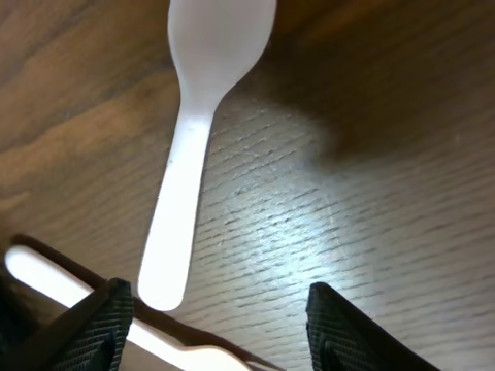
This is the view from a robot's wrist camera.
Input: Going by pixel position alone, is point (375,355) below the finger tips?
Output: Yes.
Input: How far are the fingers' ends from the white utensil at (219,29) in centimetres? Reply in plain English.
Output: roughly 8.9 cm
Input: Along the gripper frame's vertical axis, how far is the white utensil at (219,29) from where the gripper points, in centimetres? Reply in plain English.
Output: Move 7.2 cm up.
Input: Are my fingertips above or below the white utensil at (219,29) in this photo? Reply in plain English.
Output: The fingertips appear below the white utensil at (219,29) in the photo.
